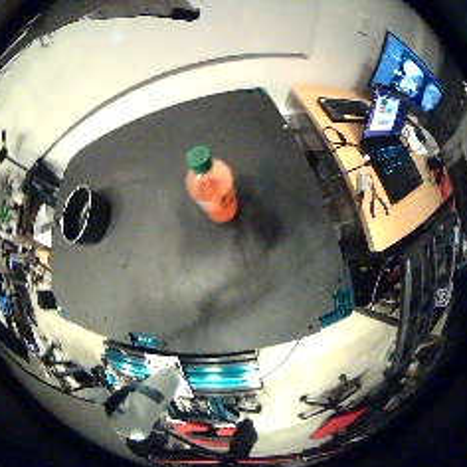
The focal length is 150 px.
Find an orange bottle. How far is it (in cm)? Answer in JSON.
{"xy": [212, 186], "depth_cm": 20.7}
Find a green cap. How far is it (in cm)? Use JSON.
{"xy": [198, 155], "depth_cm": 17.6}
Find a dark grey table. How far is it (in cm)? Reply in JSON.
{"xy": [177, 268], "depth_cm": 34.5}
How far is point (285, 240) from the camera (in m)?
0.333
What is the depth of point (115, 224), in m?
0.413
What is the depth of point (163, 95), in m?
0.556
